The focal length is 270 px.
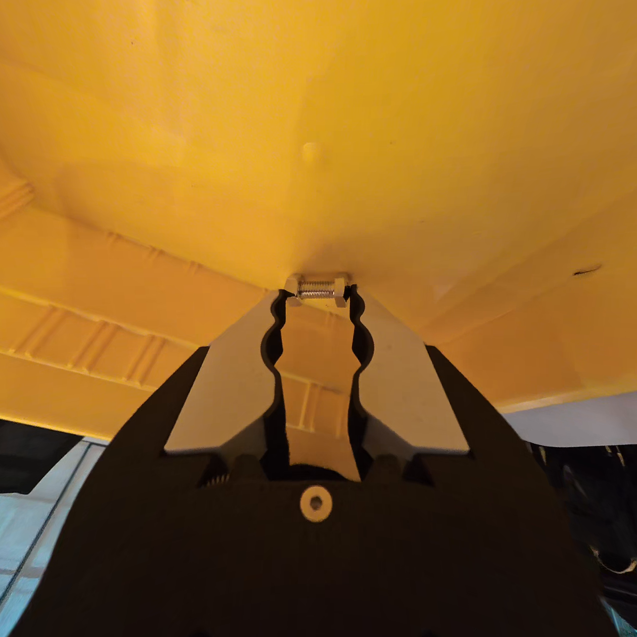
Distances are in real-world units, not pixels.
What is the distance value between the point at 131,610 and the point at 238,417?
0.116 feet

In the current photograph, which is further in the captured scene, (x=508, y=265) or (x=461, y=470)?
(x=508, y=265)

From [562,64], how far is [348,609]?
12.7 centimetres

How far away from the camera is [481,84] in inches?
2.98

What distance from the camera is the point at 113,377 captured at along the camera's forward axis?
129mm

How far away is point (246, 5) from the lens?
0.071 m

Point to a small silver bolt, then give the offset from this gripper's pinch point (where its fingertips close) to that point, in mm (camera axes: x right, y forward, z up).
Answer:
(317, 290), offset (-1, -8, 0)

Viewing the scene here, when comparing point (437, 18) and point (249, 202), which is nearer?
point (437, 18)

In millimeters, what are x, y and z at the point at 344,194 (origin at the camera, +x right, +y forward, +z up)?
(11, 111, 51)

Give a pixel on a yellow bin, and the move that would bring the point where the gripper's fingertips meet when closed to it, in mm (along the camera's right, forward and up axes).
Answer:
[310,138], offset (-3, -57, 49)

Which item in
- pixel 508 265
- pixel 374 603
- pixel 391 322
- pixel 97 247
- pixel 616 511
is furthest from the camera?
pixel 616 511

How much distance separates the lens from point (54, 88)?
95 millimetres

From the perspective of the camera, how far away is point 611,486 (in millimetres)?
1026

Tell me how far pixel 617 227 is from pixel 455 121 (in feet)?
0.255

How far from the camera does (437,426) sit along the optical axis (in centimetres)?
6.7

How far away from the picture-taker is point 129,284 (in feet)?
0.482

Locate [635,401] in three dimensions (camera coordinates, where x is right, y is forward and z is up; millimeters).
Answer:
(265, 223, -69)

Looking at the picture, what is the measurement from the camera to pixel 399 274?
0.468 ft
